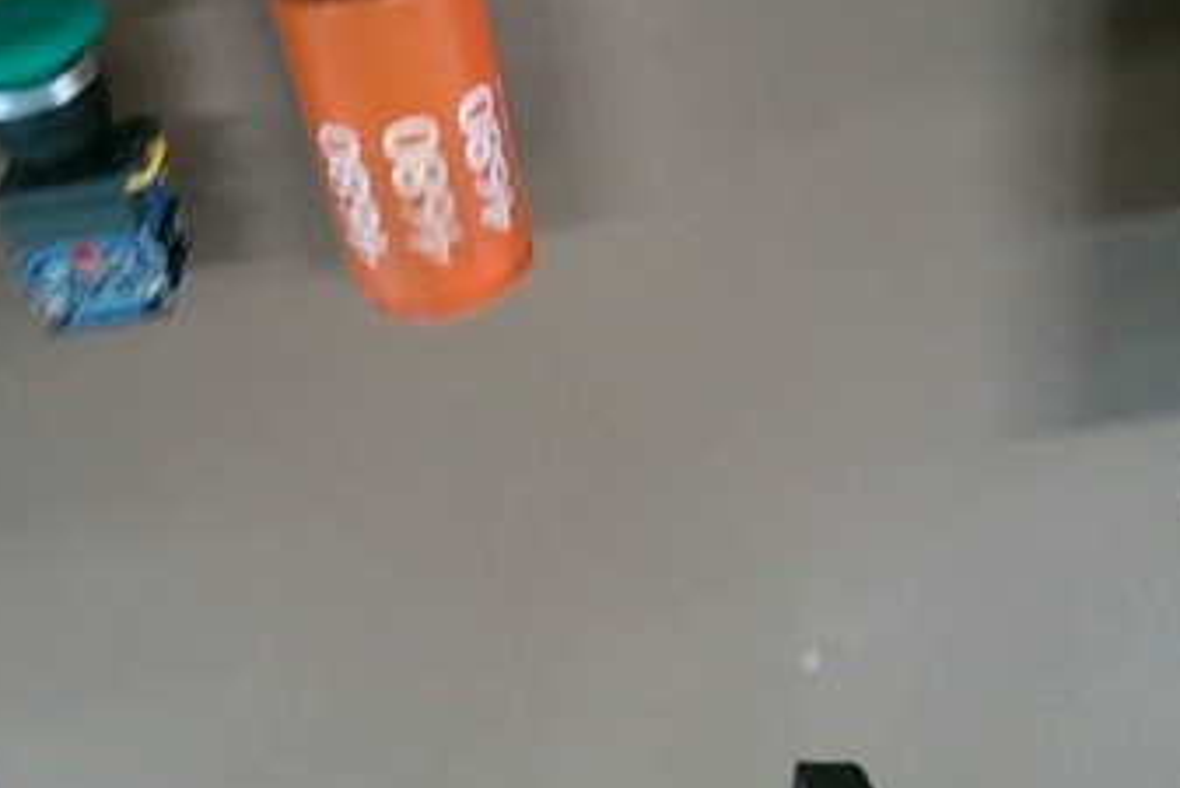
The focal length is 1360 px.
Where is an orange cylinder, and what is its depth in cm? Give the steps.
Location: (386, 33)
Edge pixels: (316, 149), (503, 102)
Apparent size = sqrt((503 - 316)^2 + (149 - 102)^2) = 193 px
True size: about 4.3 cm
Distance from the camera = focal length * true size / apparent size = 1360 * 4.3 / 193 = 30.3 cm
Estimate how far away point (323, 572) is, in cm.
41.9
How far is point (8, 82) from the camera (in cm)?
29.4
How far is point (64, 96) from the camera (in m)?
0.303
